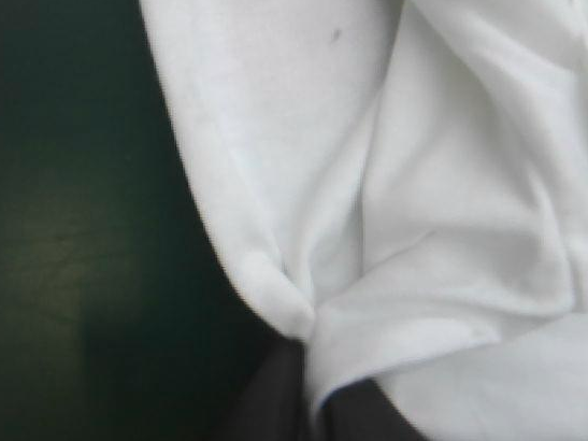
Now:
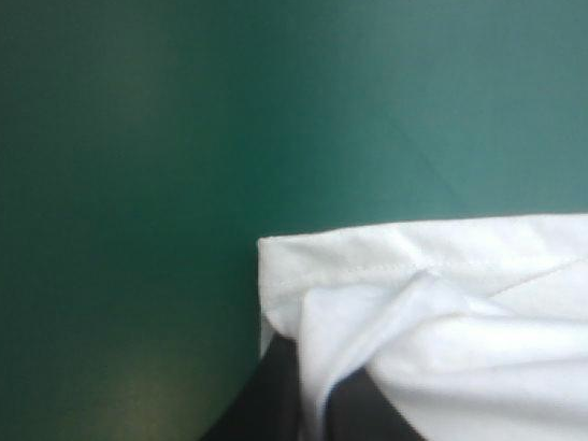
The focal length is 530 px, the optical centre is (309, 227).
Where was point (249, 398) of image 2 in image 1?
on the gripper
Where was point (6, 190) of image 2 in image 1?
out of view
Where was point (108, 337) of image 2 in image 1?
out of view
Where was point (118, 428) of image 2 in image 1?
out of view
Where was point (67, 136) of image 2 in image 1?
out of view
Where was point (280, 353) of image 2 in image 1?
on the gripper
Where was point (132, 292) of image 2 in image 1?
out of view
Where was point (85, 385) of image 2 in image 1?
out of view
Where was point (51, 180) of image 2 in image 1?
out of view
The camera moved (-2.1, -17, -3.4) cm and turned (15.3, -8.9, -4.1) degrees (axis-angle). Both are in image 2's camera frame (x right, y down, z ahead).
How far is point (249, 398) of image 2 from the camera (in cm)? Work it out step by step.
Match in image 1: it moves with the camera, so can't triangulate
Depth ~ 8.6 cm
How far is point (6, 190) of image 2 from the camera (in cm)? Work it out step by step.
Match in image 1: out of view, so can't triangulate
Depth ~ 18.9 cm
